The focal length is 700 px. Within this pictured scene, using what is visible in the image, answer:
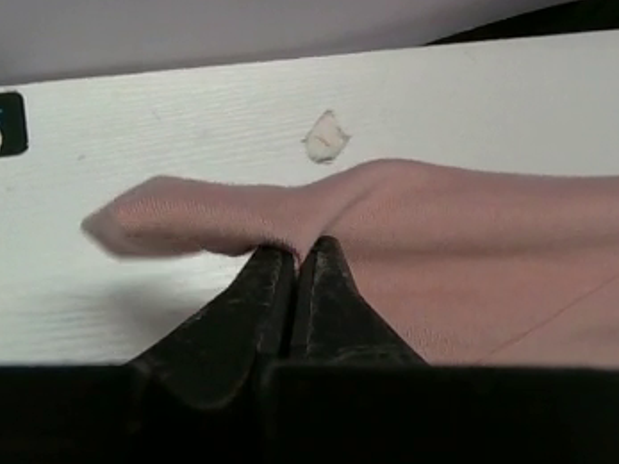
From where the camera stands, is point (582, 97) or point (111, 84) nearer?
point (111, 84)

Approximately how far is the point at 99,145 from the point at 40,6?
0.076 meters

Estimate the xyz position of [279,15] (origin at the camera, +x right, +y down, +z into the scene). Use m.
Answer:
(-0.016, -0.116, 0.368)

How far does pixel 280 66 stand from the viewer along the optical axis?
392 mm

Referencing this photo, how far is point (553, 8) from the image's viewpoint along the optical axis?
469 millimetres

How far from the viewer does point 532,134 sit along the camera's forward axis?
1.372 feet

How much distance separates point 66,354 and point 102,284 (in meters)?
0.035

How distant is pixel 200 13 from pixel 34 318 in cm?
16.8

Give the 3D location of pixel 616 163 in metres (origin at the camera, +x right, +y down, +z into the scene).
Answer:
(0.191, -0.043, 0.426)

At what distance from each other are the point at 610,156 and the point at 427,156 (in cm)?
12.3

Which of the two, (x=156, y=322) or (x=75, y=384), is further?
(x=156, y=322)

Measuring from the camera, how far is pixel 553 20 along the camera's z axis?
467 millimetres

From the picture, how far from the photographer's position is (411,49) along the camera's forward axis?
0.414 metres

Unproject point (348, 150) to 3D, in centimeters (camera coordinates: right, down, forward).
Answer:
(2.2, -4.6, 38.9)

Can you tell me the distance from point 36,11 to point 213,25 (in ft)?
0.287

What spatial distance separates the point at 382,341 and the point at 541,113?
0.371 meters

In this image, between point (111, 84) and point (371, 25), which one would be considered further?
point (371, 25)

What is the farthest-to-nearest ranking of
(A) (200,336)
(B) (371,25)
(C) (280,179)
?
(B) (371,25), (C) (280,179), (A) (200,336)

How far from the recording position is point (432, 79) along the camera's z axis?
0.412 m

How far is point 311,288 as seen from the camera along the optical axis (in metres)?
0.110

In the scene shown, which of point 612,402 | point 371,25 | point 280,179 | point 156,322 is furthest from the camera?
point 371,25

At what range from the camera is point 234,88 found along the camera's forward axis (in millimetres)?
383

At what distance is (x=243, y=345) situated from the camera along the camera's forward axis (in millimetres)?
88
